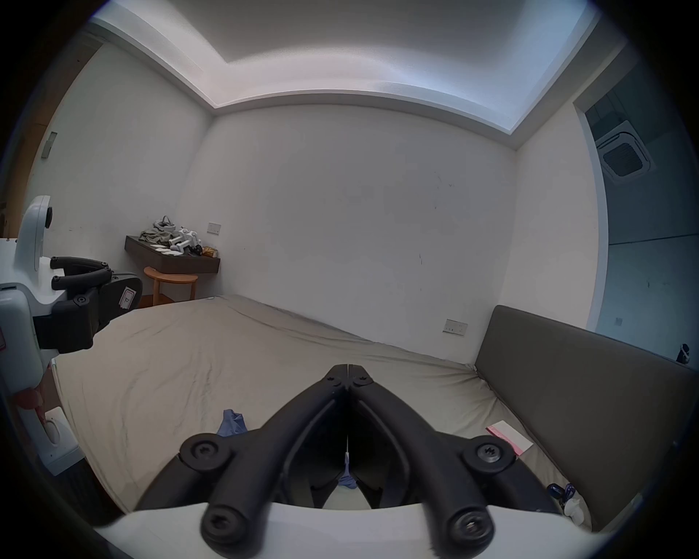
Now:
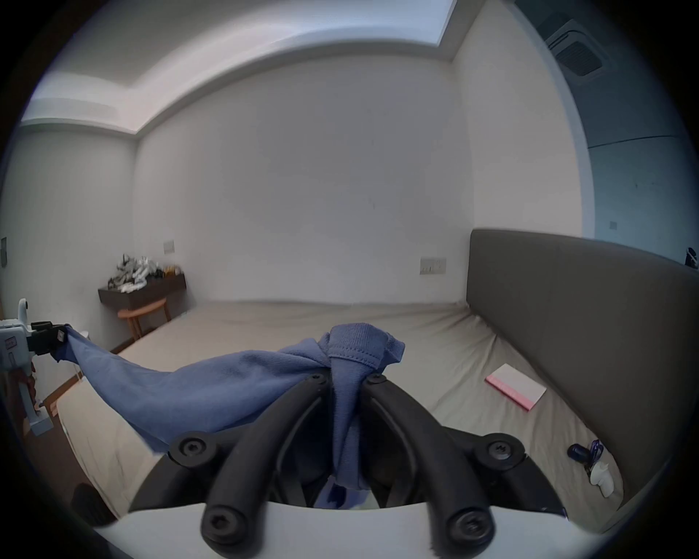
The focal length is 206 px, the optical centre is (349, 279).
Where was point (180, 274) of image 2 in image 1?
[217, 258]
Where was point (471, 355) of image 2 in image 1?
[476, 408]
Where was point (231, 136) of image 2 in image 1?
[311, 153]
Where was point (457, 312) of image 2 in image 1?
[466, 373]
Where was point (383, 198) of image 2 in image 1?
[430, 258]
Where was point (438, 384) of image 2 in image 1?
[449, 424]
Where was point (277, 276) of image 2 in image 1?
[314, 296]
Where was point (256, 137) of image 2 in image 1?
[335, 164]
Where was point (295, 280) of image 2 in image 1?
[330, 305]
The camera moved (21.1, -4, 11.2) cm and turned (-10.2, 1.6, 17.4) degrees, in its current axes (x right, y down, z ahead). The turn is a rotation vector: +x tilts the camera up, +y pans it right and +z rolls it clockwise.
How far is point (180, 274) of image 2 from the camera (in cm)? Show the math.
Same point in image 1: (217, 258)
Lens distortion: too large to triangulate
Depth ≈ 140.2 cm
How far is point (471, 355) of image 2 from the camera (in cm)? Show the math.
Same point in image 1: (476, 408)
Lens distortion: too large to triangulate
Depth ≈ 72.1 cm
